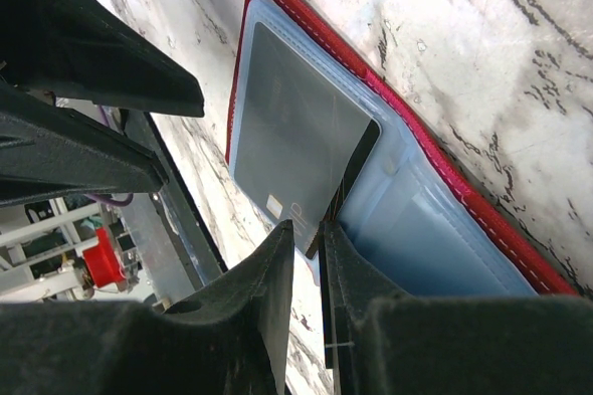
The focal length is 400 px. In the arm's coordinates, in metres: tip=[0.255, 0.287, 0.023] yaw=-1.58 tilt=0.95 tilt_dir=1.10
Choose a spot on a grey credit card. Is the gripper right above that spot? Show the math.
Grey credit card: at (307, 140)
Going straight down, the gripper lands at: (316, 226)
Error right in the picture: about -0.001 m
Error up in the picture: about 0.036 m
Picture right, in the arm's axes = (cos(yaw), sin(yaw)) = (cos(-1.58), sin(-1.58)) = (-0.009, -1.000)
Picture up, in the arm's axes = (-sin(yaw), cos(yaw)) = (1.000, -0.009)
Move = error right * picture right + error up * picture up = -0.001 * (-0.009, -1.000) + 0.036 * (1.000, -0.009) = (0.036, 0.001) m
Target = tip + move = (0.255, 0.287) + (0.036, 0.001) = (0.291, 0.288) m
Distance to move = sqrt(0.036^2 + 0.001^2) = 0.036 m
Lined up (within 0.02 m)? 0.036 >= 0.02, so no
